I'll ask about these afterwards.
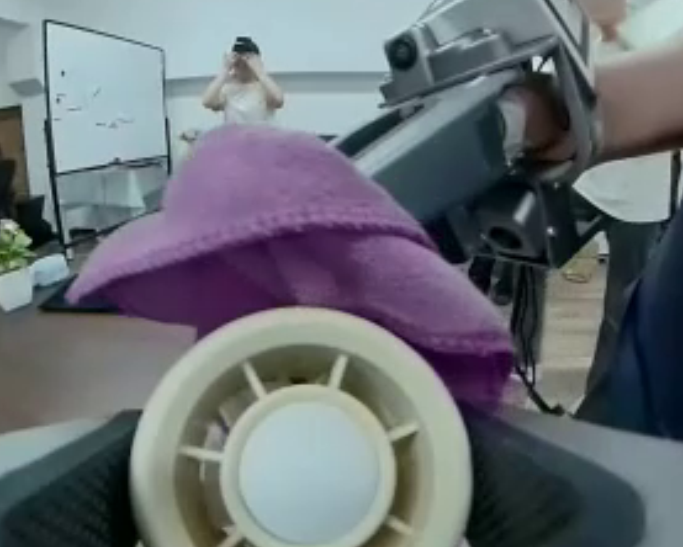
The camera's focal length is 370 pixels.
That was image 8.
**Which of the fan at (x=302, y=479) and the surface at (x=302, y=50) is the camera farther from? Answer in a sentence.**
Looking at the fan at (x=302, y=479) and the surface at (x=302, y=50), the one further back is the surface at (x=302, y=50).

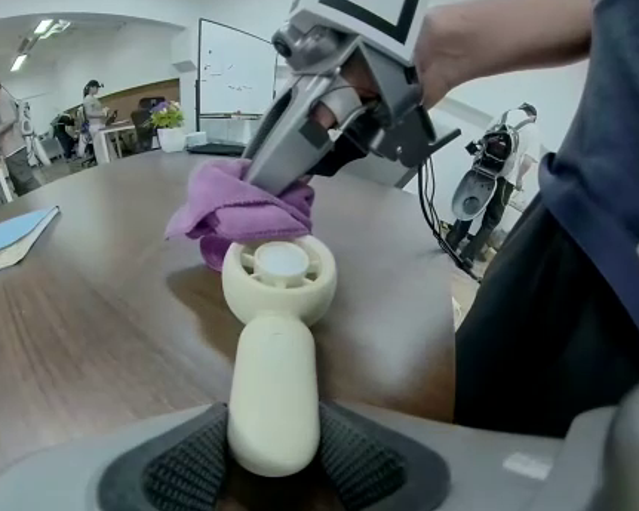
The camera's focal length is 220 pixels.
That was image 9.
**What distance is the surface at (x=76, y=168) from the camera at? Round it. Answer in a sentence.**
The distance from the camera to the surface at (x=76, y=168) is 2.6 m.

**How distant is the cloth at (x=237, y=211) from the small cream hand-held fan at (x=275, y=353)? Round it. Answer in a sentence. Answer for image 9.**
The 3D distance between the small cream hand-held fan at (x=275, y=353) and the cloth at (x=237, y=211) comes to 0.1 m.

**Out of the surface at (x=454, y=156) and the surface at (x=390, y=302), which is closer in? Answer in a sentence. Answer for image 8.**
Between the surface at (x=390, y=302) and the surface at (x=454, y=156), the nearer to the camera turns out to be the surface at (x=390, y=302).

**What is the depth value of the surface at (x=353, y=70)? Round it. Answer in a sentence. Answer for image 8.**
Judging by eye, the surface at (x=353, y=70) is 2.7 m from the camera.

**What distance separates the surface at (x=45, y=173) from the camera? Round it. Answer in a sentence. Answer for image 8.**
The z-distance from the camera to the surface at (x=45, y=173) is 2.8 m.

